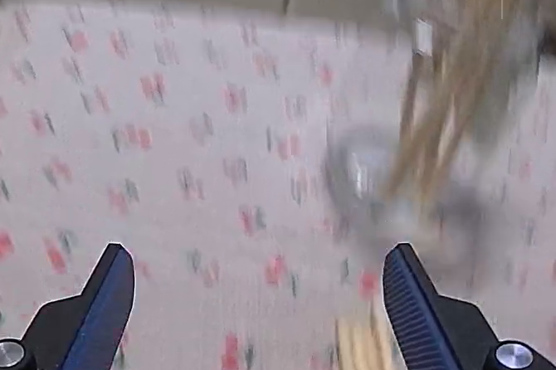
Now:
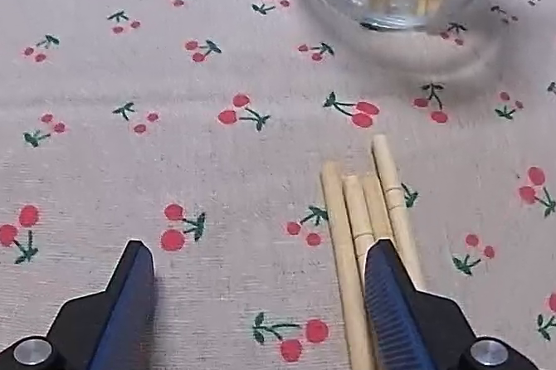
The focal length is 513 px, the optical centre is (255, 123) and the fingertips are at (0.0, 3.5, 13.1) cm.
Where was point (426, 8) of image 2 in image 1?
[421, 203]
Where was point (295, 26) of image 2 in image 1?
[320, 204]
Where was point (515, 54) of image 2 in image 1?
[485, 237]
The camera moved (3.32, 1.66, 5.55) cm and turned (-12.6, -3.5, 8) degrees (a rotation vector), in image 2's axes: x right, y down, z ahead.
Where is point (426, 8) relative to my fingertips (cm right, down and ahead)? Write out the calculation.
Match in image 1: (421, 203)
Lens distortion: too large to triangulate
Depth by eye ≈ 18.4 cm
Right of the camera ≈ 6.5 cm
Down from the camera ≈ -4.4 cm
Offset = (right, down, depth) - fingertips = (6.5, -4.4, 18.4) - (0.0, 3.5, 13.1) = (6.5, -7.9, 5.3) cm
Between the fingers? no
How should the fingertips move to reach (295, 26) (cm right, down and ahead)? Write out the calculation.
Match in image 1: (320, 204)
Lens distortion: small
Corrected for the turn = (320, 204) rotated by (12.6, 3.5, -8) degrees = (354, 79)
Parallax in x = 354 - 295 = 59 px
Pixels from centre = 354 - 255 = 99 px
Depth = (focal length × move right - pixels from centre × move ahead) / parallax = (513 × 3.32 - 99 × 5.55) / 59 = (1703.16 - 549.45) / 59 = 1153.71 / 59 = 19.6 cm
Right of the camera = (x - centre x) × depth / focal length = (295 - 255) × 19.6 / 513 = 1.5 cm
Down from the camera = (y - centre y) × depth / focal length = (26 - 123) × 19.6 / 513 = -3.7 cm
Offset = (right, down, depth) - fingertips = (1.5, -3.7, 19.6) - (0.0, 3.5, 13.1) = (1.5, -7.2, 6.5) cm
Between the fingers? no
